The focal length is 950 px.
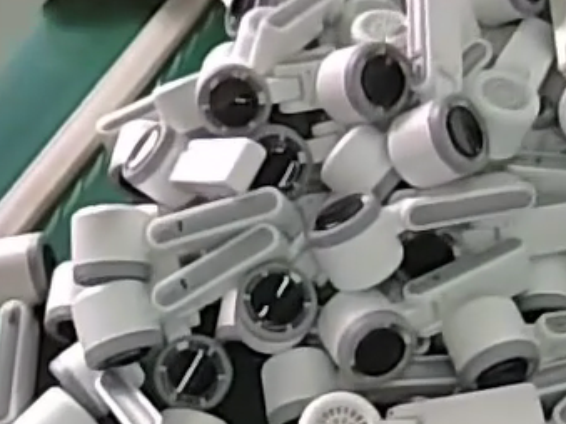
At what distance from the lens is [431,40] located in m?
0.715

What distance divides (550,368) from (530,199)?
5.00 inches

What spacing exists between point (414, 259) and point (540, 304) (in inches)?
3.96

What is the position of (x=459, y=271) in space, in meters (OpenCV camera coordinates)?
(0.131, 0.044, 0.695)

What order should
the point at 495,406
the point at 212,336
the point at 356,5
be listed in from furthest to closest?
the point at 356,5 > the point at 212,336 > the point at 495,406

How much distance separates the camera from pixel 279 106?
768mm

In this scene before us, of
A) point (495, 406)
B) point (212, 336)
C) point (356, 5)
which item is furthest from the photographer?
point (356, 5)

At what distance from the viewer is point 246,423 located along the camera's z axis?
719 mm

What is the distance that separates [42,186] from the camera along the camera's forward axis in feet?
2.955

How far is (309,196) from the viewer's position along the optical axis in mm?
766

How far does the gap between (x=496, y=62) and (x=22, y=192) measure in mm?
451

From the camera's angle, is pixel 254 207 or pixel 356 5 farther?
pixel 356 5

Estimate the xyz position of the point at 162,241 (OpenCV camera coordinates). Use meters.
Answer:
(-0.088, 0.021, 0.702)

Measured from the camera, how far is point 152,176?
0.794m

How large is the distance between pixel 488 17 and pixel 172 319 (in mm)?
362

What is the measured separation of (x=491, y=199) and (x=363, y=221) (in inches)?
3.72

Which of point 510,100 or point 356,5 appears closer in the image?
point 510,100

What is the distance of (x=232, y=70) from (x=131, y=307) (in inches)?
7.98

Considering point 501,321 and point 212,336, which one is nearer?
point 501,321

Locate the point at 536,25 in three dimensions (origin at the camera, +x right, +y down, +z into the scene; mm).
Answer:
(212, -156, 787)

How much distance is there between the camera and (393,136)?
2.245 ft

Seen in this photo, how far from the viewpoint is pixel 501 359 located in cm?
66.1

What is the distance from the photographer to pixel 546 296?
733 millimetres
